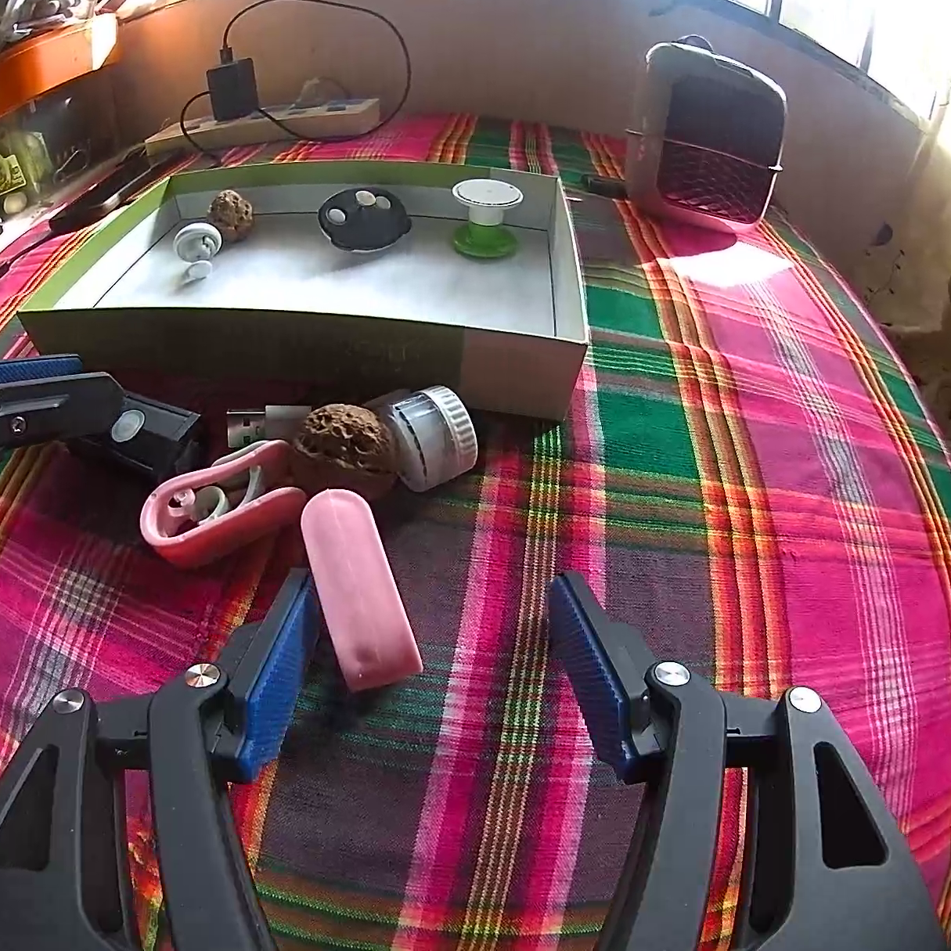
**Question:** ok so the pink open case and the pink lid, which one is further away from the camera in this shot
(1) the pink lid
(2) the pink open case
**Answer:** (2) the pink open case

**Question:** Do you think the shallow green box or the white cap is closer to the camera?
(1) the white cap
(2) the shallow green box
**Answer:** (1) the white cap

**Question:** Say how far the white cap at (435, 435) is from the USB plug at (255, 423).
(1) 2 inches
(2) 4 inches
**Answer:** (1) 2 inches

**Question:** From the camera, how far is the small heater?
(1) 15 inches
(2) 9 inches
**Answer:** (2) 9 inches

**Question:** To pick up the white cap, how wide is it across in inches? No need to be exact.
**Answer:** 1 inch

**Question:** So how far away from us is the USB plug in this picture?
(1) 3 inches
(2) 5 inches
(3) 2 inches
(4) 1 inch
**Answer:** (2) 5 inches

